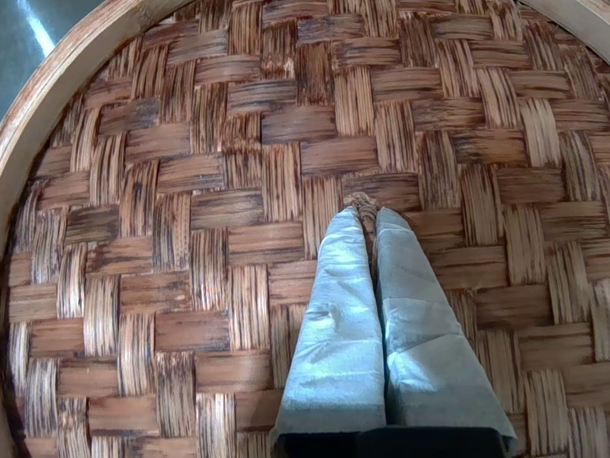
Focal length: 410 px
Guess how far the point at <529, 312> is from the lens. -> About 12 centimeters
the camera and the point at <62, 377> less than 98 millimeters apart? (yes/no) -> No
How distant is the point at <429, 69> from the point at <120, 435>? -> About 16 centimeters
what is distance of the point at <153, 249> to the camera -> About 14 centimeters
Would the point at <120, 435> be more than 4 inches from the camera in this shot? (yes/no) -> Yes
